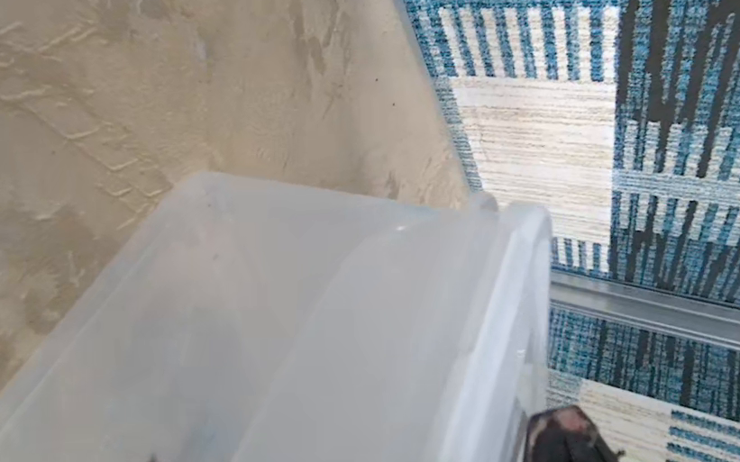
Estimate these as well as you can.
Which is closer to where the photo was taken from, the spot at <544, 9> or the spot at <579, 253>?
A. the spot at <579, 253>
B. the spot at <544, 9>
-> B
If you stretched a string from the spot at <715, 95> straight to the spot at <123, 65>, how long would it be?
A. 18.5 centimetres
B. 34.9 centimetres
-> B
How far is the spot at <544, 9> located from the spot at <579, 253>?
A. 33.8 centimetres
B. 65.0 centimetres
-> A
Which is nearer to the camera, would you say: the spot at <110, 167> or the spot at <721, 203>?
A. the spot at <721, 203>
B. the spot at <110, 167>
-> B
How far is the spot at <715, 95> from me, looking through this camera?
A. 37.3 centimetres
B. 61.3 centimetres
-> A
